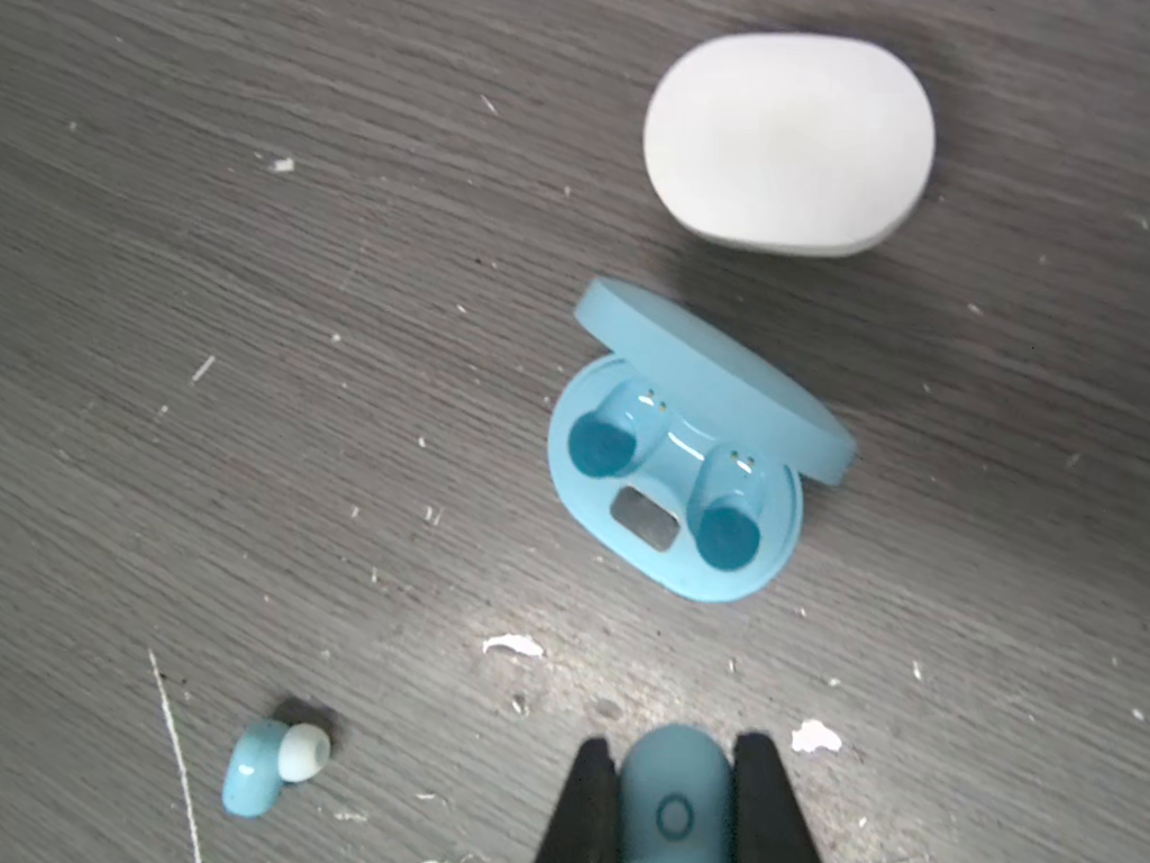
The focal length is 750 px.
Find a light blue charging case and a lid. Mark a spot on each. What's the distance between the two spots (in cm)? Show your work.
Light blue charging case: at (667, 380), depth ≈ 13.1 cm
Lid: at (735, 394), depth ≈ 12.8 cm
Offset in the image plane ≈ 1.2 cm
Depth offset = 13.1 − 12.8 = 0.3 cm
Straight-line distance = √(offset in the image plane² + depth offset²) = √(1.2² + 0.3²) = 1.2 cm
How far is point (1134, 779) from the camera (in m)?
0.16
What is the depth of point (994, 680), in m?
0.17
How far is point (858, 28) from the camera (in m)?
0.17
